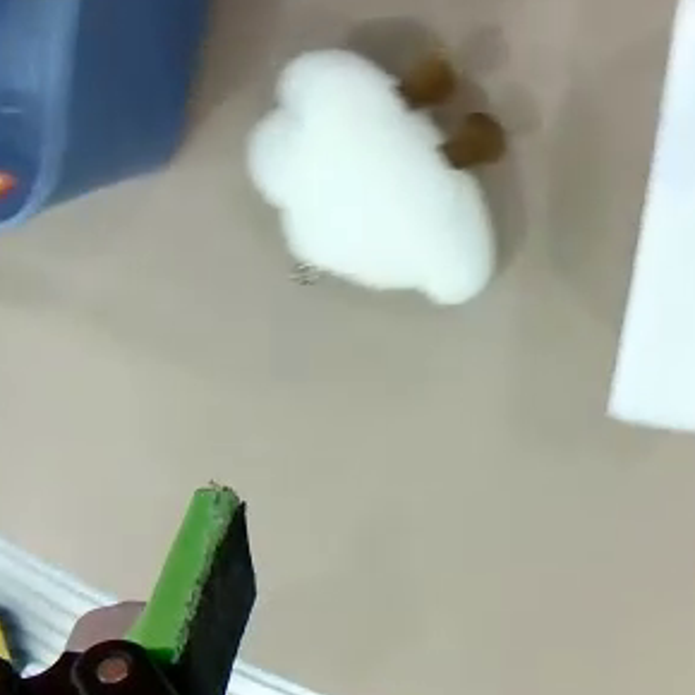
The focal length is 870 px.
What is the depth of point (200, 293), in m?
0.38
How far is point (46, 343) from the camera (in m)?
0.42
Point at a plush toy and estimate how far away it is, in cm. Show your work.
Position in the image: (375, 192)
Edges: (364, 287), (383, 70)
Apparent size = √((383 − 364)² + (287 − 70)²) = 218 px
True size ≈ 8.0 cm
Distance = focal length × true size / apparent size = 870 × 8.0 / 218 = 31.9 cm
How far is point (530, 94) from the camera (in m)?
0.32
